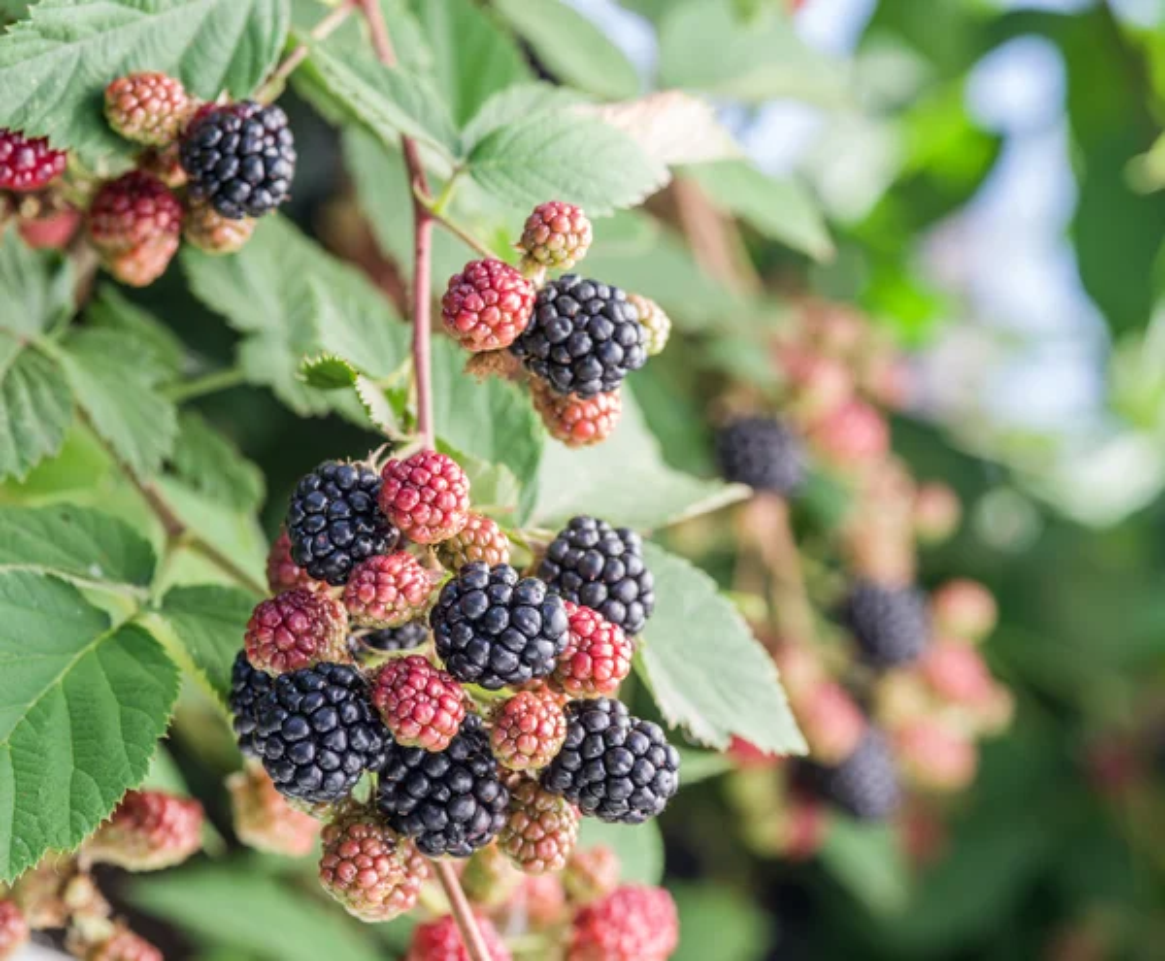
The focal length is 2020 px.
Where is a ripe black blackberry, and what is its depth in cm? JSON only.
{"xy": [445, 793], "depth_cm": 30.0}
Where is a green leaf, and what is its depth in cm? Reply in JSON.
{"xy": [711, 662], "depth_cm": 34.4}
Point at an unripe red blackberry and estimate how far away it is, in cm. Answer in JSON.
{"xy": [148, 831], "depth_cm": 34.2}
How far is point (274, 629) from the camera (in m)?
0.297
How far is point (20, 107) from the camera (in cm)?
32.0
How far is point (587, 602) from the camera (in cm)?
31.2
